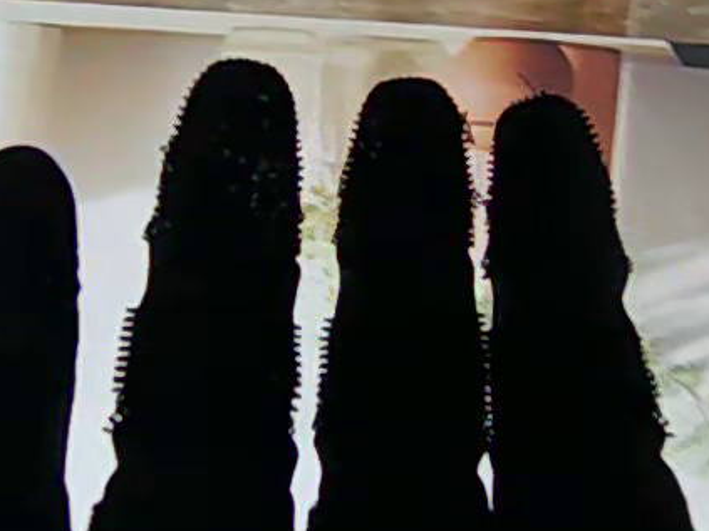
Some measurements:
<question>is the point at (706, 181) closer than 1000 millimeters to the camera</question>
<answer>Yes.</answer>
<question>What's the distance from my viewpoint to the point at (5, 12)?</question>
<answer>About 608 millimeters.</answer>
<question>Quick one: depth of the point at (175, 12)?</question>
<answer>About 517 millimeters.</answer>
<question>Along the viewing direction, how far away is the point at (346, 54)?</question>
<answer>About 572 millimeters.</answer>
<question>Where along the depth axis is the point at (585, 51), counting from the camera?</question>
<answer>About 542 millimeters.</answer>
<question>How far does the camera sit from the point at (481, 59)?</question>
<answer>About 554 millimeters.</answer>
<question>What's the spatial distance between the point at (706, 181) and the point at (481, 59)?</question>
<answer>About 156 millimeters.</answer>
